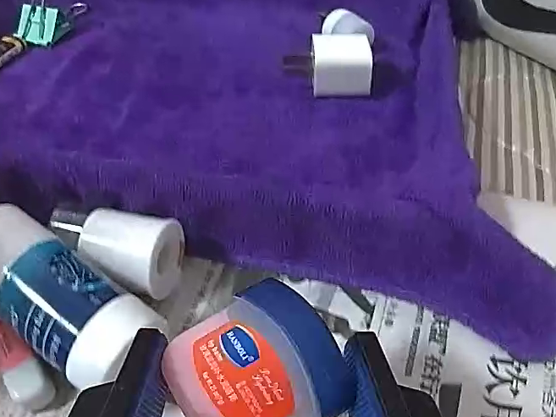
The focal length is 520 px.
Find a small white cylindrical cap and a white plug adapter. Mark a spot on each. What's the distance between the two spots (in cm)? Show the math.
Small white cylindrical cap: at (131, 249), depth ≈ 17.6 cm
White plug adapter: at (339, 63), depth ≈ 24.2 cm
Offset across the image ≈ 11.8 cm
Depth offset = 24.2 - 17.6 = 6.6 cm
Straight-line distance = √(offset across the image² + depth offset²) = √(11.8² + 6.6²) = 13.5 cm
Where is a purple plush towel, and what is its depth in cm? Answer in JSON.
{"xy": [179, 143], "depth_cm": 24.3}
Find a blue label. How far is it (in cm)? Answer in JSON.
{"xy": [56, 297], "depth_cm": 15.1}
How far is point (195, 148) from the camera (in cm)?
23.9
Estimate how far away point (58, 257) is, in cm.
16.1
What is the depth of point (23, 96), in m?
0.282
